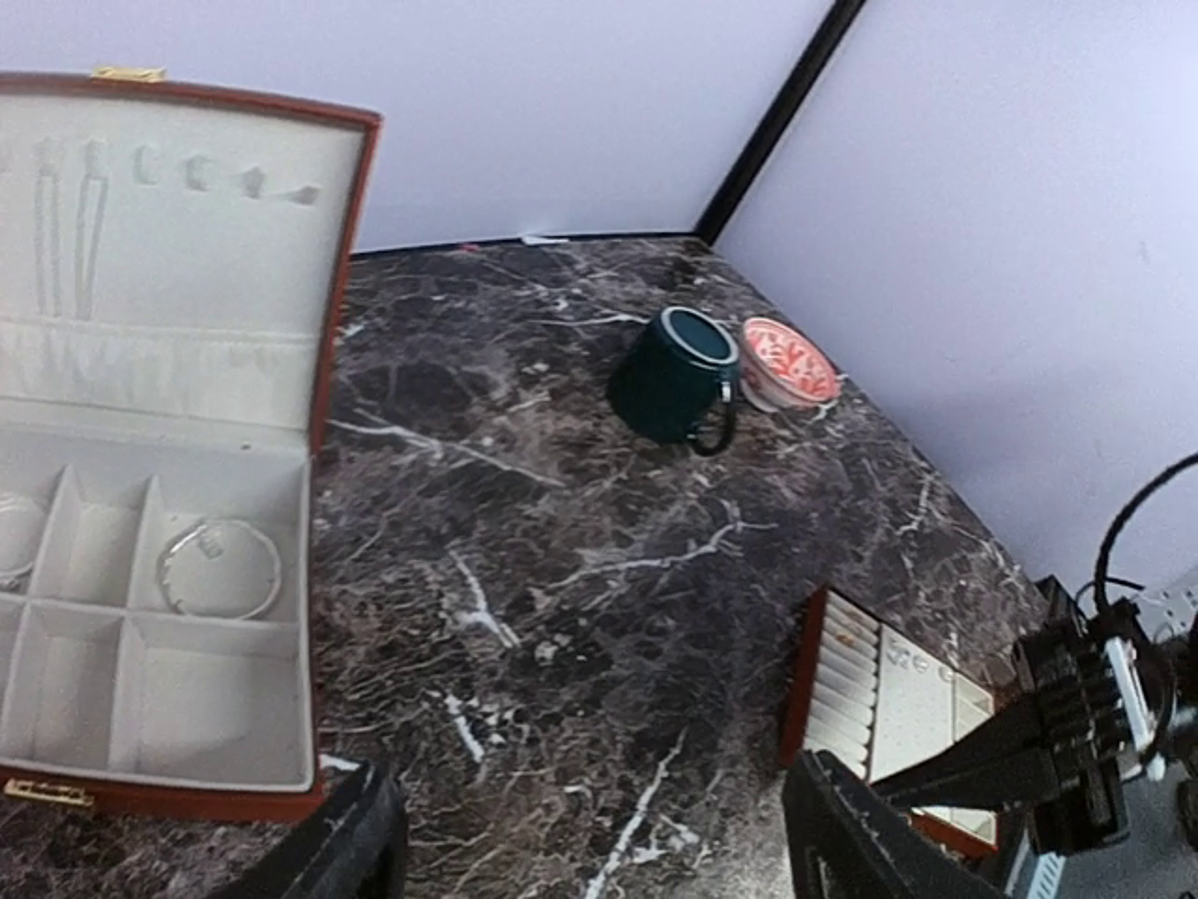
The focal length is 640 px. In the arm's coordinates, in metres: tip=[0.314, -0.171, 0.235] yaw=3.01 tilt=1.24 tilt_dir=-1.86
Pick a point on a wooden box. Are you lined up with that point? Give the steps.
Wooden box: at (176, 216)
Where the gripper would land if lowered straight down: (395, 893)
Gap right in the picture ≈ -0.175 m
Gap up in the picture ≈ 0.215 m
Picture right, in the arm's axes = (cos(yaw), sin(yaw)) = (cos(3.01), sin(3.01)) = (-0.991, 0.131)
Picture up, in the arm's axes = (-sin(yaw), cos(yaw)) = (-0.131, -0.991)
Move = gap right * picture right + gap up * picture up = -0.175 * (-0.991, 0.131) + 0.215 * (-0.131, -0.991) = (0.145, -0.236) m
Target = tip + move = (0.314, -0.171) + (0.145, -0.236) = (0.459, -0.407) m
Distance to move = sqrt(0.145^2 + (-0.236)^2) = 0.277 m
Lined up (within 0.02 m)? 0.277 >= 0.02, so no
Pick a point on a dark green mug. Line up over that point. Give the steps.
Dark green mug: at (680, 369)
Where the gripper would land if lowered straight down: (395, 893)
Gap right in the picture ≈ 0.144 m
Gap up in the picture ≈ 0.365 m
Picture right, in the arm's axes = (cos(yaw), sin(yaw)) = (cos(3.01), sin(3.01)) = (-0.991, 0.131)
Picture up, in the arm's axes = (-sin(yaw), cos(yaw)) = (-0.131, -0.991)
Move = gap right * picture right + gap up * picture up = 0.144 * (-0.991, 0.131) + 0.365 * (-0.131, -0.991) = (-0.191, -0.343) m
Target = tip + move = (0.314, -0.171) + (-0.191, -0.343) = (0.123, -0.514) m
Distance to move = sqrt((-0.191)^2 + (-0.343)^2) = 0.393 m
Already lined up (within 0.02 m)? 0.393 >= 0.02, so no
